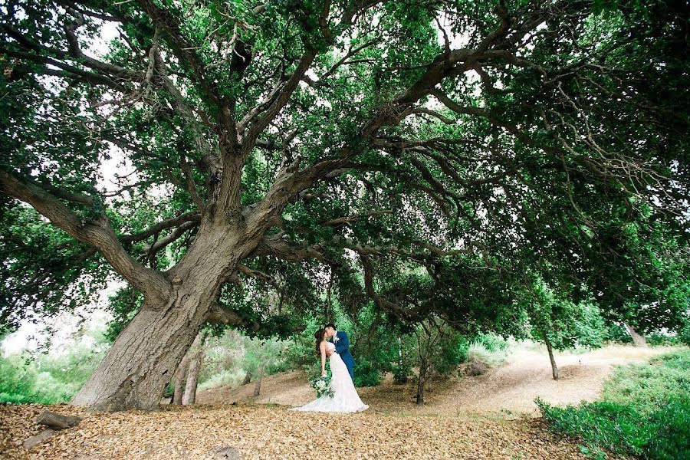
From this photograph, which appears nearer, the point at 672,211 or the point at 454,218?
the point at 672,211

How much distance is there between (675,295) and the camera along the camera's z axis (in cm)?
476

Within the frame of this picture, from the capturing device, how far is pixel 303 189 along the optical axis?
6.54 m

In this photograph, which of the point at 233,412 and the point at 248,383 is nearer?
the point at 233,412

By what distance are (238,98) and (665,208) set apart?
6.58 meters

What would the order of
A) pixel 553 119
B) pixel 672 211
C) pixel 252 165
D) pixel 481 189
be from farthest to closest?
pixel 252 165 > pixel 481 189 > pixel 553 119 > pixel 672 211

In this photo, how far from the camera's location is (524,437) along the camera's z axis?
14.7ft

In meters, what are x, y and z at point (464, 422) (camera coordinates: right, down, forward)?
(1.94, 3.13, 5.15)

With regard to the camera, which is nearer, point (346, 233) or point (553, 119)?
point (553, 119)

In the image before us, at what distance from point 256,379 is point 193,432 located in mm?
13598

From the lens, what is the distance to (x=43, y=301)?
657 cm

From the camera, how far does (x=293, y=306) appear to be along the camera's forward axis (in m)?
9.62

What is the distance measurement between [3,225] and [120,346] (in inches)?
141

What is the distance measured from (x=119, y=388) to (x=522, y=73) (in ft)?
24.4

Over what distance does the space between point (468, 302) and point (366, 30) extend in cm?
626

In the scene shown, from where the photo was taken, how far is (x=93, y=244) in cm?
495

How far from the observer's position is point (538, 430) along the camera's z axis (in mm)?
4734

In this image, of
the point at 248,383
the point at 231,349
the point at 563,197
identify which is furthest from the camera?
the point at 248,383

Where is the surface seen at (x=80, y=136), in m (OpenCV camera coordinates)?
(-3.96, -1.41, 4.76)

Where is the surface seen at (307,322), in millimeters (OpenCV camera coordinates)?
(-1572, 3905, 13414)

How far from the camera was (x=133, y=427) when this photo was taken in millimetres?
3869

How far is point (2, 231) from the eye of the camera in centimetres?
588

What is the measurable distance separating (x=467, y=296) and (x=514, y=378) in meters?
10.8
